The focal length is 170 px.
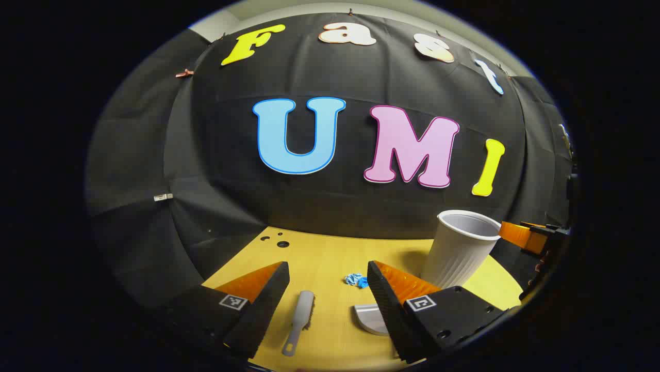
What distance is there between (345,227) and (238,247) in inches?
21.30

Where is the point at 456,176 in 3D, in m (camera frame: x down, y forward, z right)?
(-0.054, 0.484, 0.475)

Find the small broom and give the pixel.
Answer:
[300, 320]

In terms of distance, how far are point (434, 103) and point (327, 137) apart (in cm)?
43.0

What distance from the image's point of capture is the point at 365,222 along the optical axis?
0.645 metres

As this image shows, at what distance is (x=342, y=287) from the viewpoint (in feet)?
1.341

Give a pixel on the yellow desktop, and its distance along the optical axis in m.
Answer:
(330,258), 0.557 m

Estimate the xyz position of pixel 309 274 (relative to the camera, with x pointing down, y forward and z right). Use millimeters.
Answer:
(312, 464, -63)

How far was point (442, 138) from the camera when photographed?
46.0 cm

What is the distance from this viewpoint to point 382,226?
2.117 feet

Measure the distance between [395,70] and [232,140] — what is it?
2.275ft

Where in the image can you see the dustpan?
(368, 318)

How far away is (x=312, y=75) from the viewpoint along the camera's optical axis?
0.442m

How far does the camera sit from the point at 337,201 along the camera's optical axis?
61.9 cm

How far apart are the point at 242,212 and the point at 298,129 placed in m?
0.507

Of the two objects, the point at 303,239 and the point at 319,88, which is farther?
the point at 303,239

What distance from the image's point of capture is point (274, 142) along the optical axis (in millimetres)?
545

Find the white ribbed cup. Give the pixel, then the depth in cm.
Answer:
[459,248], 27.3 cm

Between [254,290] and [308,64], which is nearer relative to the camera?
[254,290]

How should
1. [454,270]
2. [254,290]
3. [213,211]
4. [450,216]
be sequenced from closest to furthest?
[254,290] → [454,270] → [450,216] → [213,211]

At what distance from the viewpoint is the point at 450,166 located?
0.485m

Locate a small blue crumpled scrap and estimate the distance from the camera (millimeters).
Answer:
(356, 280), 417 millimeters
